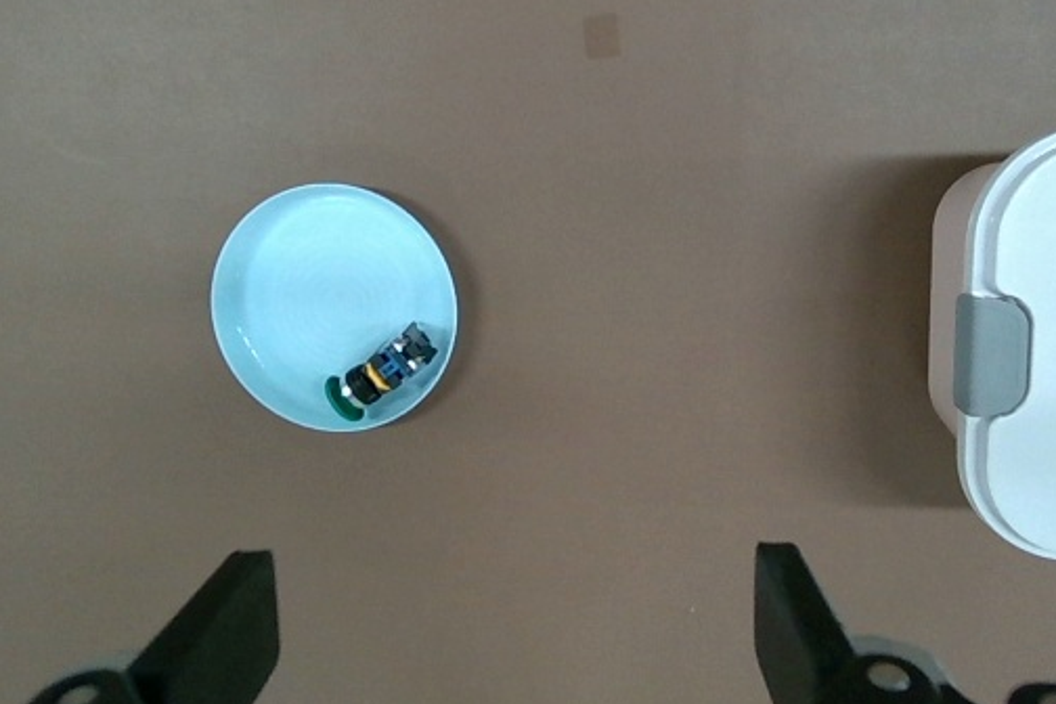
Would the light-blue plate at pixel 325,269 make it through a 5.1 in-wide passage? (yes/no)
No
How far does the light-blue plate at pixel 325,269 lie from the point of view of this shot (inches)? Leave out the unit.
23.8
